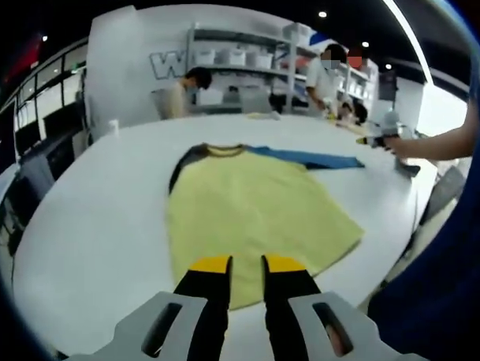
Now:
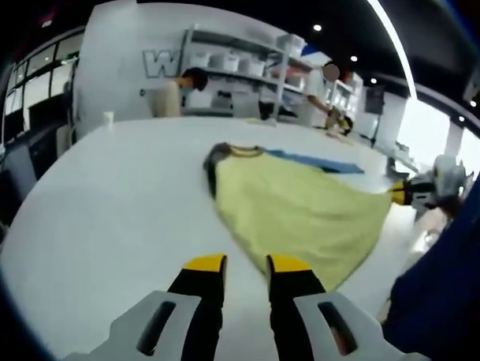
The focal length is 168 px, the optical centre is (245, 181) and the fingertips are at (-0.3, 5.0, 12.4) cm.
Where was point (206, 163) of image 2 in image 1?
[179, 166]
